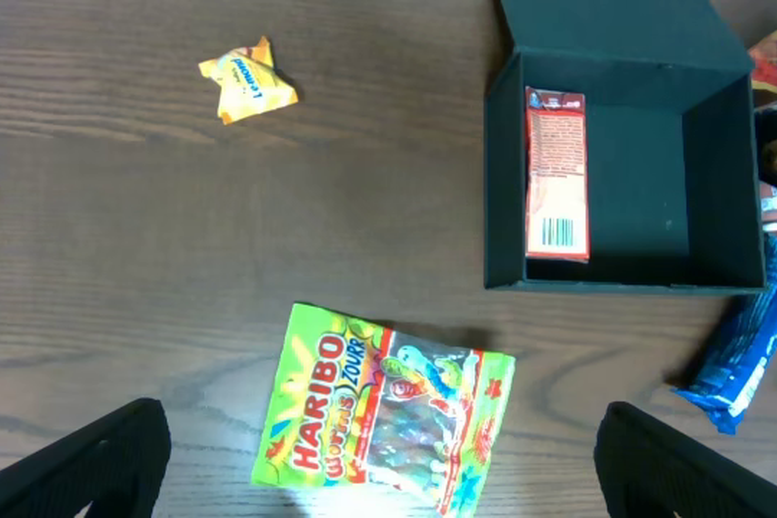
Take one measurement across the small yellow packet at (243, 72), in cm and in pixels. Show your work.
Actual size ≈ 5.6 cm
Edge pixels: (235, 51), (260, 112)
Size in pixels = √((260 − 235)² + (112 − 51)²) = 66 px
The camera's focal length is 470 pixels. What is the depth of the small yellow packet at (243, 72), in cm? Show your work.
Distance from the camera = focal length × actual size ÷ size in pixels = 470 × 5.6 ÷ 66 = 39.9 cm
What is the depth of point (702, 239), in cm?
42.1
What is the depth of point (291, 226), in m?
0.406
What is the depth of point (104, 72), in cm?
40.8
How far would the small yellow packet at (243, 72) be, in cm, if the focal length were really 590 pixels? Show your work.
Distance from the camera = focal length × actual size ÷ size in pixels = 590 × 5.6 ÷ 66 = 50.1 cm
